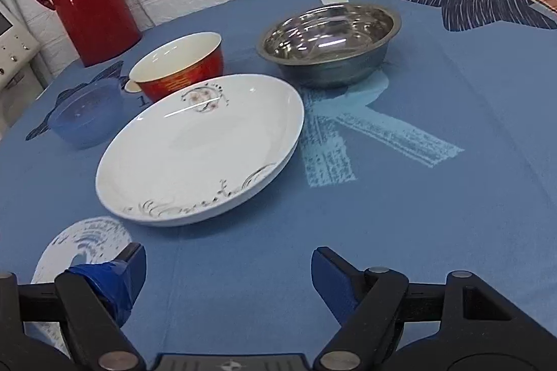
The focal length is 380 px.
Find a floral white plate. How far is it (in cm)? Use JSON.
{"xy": [214, 142], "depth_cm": 33.5}
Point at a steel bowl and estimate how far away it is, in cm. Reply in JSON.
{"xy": [333, 37], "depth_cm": 37.9}
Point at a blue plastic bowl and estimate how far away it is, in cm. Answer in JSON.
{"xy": [87, 117], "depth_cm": 39.0}
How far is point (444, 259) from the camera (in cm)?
18.1
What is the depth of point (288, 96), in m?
0.304
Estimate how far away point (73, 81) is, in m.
0.675
